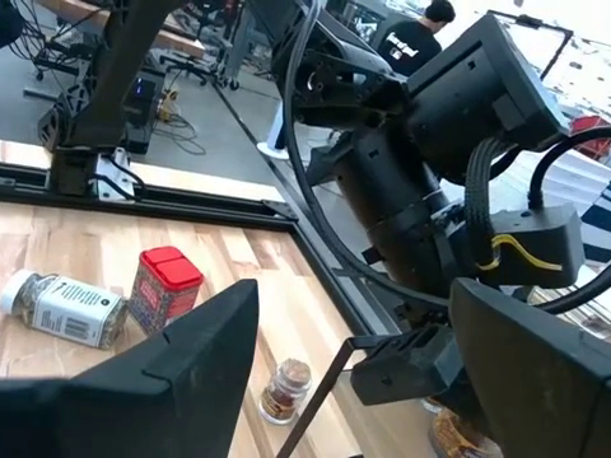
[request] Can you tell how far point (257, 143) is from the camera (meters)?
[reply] About 3.571 m from the camera.
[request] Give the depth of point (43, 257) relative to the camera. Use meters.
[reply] 0.494 m from the camera.
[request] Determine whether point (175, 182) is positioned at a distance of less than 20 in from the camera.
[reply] no
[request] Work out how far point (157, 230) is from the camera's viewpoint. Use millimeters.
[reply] Its depth is about 627 mm.
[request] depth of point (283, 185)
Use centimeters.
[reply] It's roughly 308.2 cm from the lens.
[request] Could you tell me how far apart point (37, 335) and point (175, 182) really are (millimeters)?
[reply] About 417 mm.
